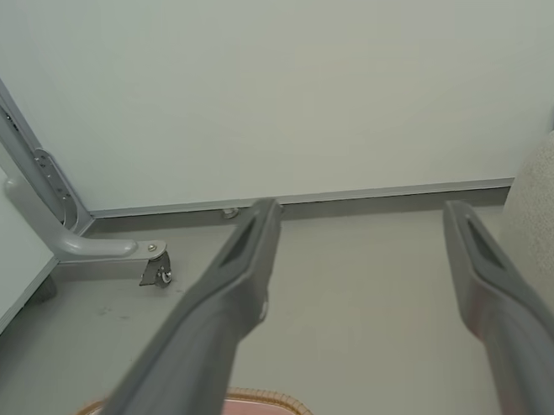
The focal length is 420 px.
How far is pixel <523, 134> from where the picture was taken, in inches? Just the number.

25.0

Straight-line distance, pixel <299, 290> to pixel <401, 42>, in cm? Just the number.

44.4

